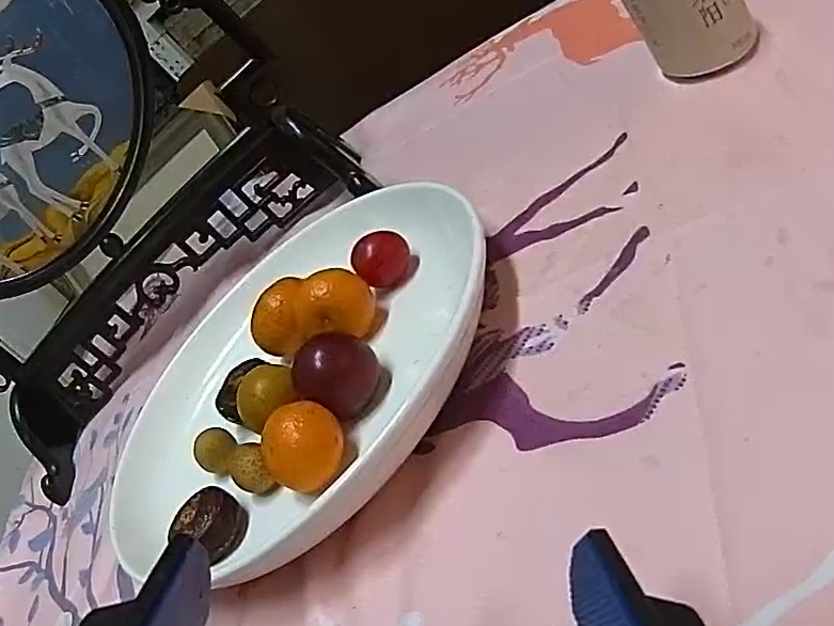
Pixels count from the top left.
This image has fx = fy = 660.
Is the orange at (299, 436) narrower than 8 centimetres or not? Return a boolean.
true

what's the camera-frame offset from the white plate at (406, 349) to the orange at (299, 436) (left/right, up/down, forward/back)? Measure in centimetres. Count left and down and forward as positive.
(4.4, 3.7, -4.3)

